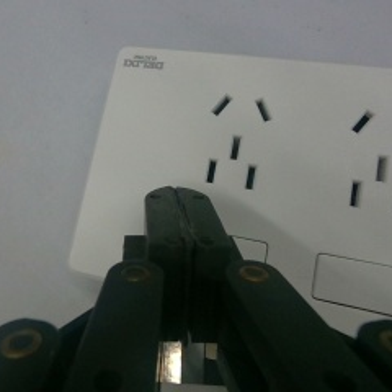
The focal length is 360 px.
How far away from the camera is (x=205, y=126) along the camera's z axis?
0.124 metres

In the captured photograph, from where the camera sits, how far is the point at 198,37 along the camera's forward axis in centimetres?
15.7

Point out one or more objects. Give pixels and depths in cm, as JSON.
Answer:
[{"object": "rocker switch", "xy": [371, 286], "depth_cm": 11.3}, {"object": "strip", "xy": [322, 138], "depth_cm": 12.2}]

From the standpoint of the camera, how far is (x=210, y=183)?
0.120 m

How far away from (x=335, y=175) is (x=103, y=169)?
0.250 feet

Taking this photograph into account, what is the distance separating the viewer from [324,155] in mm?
120

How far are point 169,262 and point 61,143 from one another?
0.099m

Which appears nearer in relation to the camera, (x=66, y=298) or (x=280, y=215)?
(x=280, y=215)

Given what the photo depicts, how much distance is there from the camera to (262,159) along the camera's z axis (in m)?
0.121

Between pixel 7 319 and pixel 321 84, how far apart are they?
0.489 ft

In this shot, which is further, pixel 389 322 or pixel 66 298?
pixel 66 298

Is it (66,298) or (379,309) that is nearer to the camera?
(379,309)

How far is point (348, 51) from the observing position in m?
0.153

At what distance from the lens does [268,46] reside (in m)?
0.155

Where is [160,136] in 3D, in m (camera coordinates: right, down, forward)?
(-0.013, -0.021, 0.124)

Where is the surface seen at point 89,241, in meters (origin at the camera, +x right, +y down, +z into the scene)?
(-0.037, 0.015, 0.119)

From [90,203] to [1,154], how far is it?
0.064m

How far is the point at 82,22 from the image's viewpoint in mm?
161
